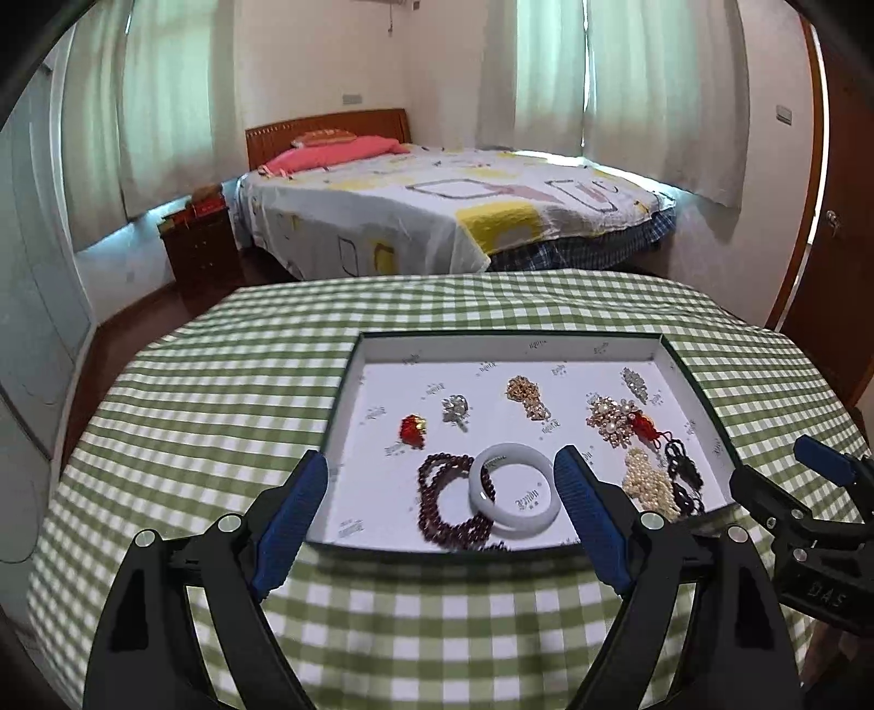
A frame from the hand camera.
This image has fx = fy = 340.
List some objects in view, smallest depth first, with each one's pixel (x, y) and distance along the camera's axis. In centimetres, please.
1. pearl necklace: [653, 487], 20.2 cm
2. dark red bead necklace: [437, 471], 24.0 cm
3. white jade bangle: [510, 453], 24.1 cm
4. red and gold ornament: [643, 425], 25.1 cm
5. red and gold ornament: [413, 429], 25.7 cm
6. white jewelry box: [403, 398], 30.0 cm
7. bed: [424, 211], 57.7 cm
8. brown wooden nightstand: [202, 252], 153.2 cm
9. red pillow: [292, 161], 158.4 cm

